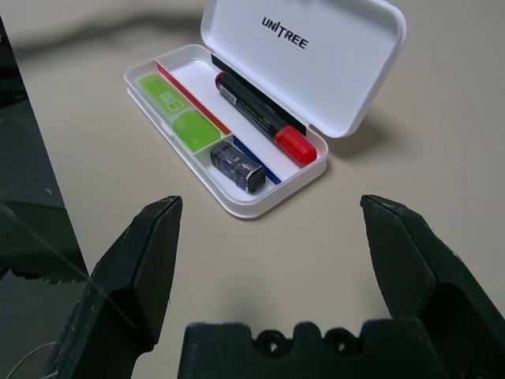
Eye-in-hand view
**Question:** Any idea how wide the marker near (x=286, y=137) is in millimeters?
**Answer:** 18 mm

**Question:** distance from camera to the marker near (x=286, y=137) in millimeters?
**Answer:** 228 mm

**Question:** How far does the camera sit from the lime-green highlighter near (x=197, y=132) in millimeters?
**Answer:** 237 mm

